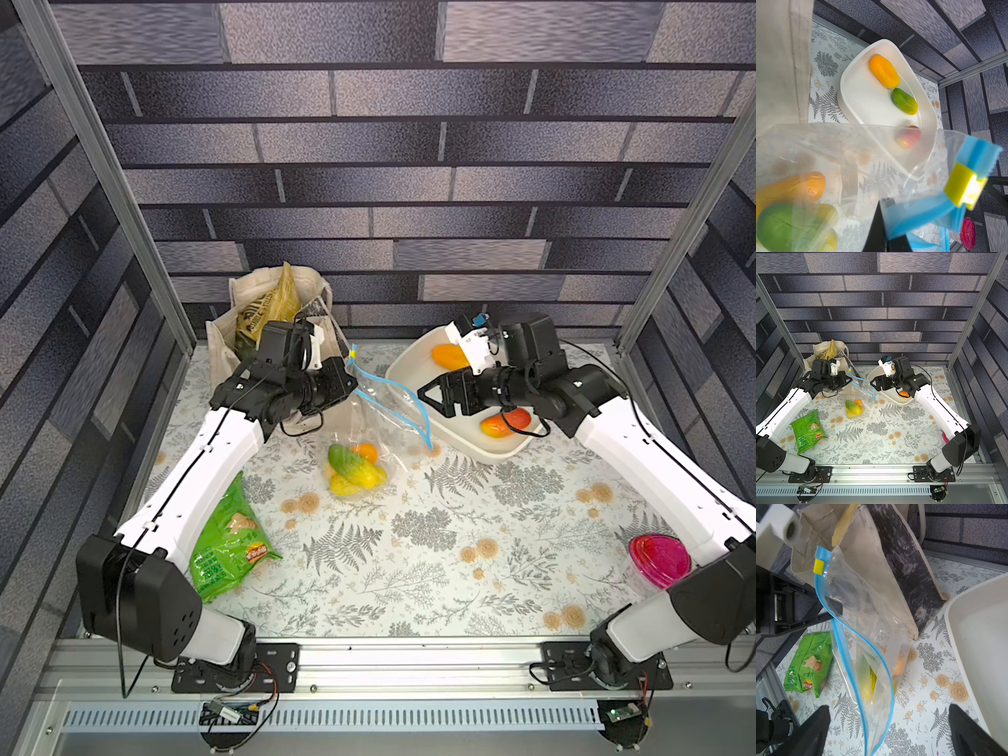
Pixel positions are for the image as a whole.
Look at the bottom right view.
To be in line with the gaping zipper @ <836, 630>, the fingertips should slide 3 inches left.
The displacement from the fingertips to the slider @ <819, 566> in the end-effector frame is 3 inches left, 3 inches up and 5 inches forward.
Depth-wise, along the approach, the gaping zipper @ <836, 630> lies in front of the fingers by 4 inches.
